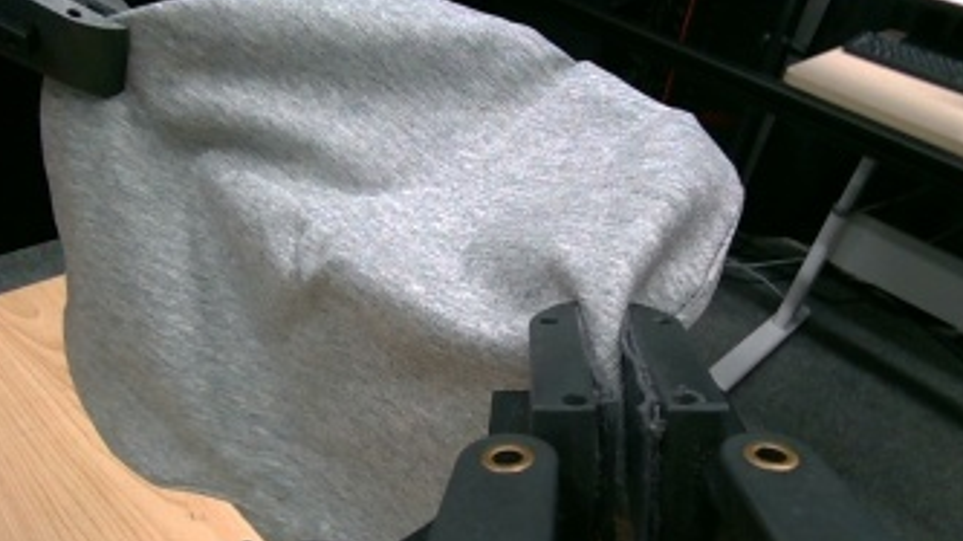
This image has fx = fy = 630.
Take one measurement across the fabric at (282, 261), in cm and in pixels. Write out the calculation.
Actual size ≈ 19.2 cm
Opposite edges: (86, 403), (565, 59)
Apparent size = √((565 - 86)² + (403 - 59)²) = 590 px
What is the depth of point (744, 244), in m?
2.006
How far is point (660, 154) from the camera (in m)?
0.175
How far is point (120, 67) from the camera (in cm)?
17.9
